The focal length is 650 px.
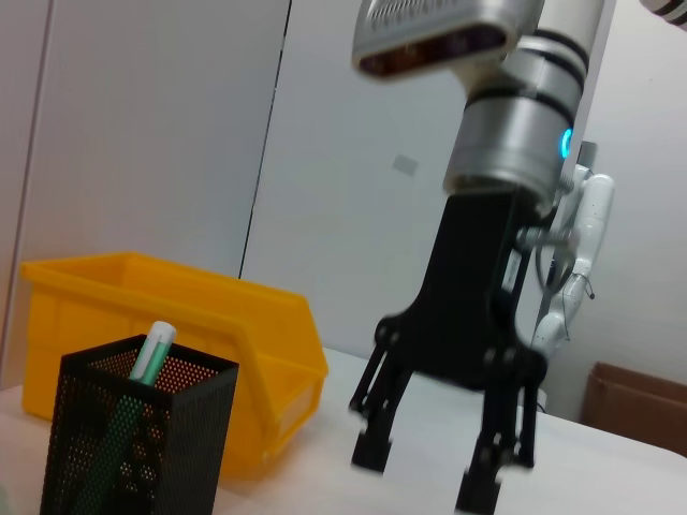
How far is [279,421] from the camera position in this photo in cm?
46.9

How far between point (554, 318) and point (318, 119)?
4.933 feet

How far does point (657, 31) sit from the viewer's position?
2.583 meters

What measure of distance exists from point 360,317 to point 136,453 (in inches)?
22.09

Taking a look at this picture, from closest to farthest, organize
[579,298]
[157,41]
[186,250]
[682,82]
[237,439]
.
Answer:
1. [237,439]
2. [157,41]
3. [186,250]
4. [579,298]
5. [682,82]

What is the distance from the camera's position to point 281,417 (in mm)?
473

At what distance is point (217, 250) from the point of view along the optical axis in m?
0.854

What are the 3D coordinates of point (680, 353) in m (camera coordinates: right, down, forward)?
(1.389, 0.378, 2.672)

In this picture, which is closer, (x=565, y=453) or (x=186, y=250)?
(x=565, y=453)

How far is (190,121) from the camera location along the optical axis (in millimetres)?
732

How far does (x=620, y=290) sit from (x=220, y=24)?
240.6 centimetres

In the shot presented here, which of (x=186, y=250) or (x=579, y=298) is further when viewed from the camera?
(x=579, y=298)

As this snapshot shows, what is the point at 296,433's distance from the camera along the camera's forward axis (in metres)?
0.583

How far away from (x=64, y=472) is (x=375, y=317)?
0.560 m

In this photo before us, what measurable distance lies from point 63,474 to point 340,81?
64.3cm

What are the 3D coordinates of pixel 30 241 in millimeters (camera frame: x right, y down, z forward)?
(-256, -16, 554)

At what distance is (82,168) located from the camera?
591mm

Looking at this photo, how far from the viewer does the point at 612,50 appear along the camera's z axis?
2636 mm

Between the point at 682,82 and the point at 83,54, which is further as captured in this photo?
the point at 682,82

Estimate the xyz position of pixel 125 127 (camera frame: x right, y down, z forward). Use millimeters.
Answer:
(-203, -128, 632)

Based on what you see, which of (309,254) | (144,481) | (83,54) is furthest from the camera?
(309,254)

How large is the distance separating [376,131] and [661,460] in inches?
20.01

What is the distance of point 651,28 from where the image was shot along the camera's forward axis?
2591 mm
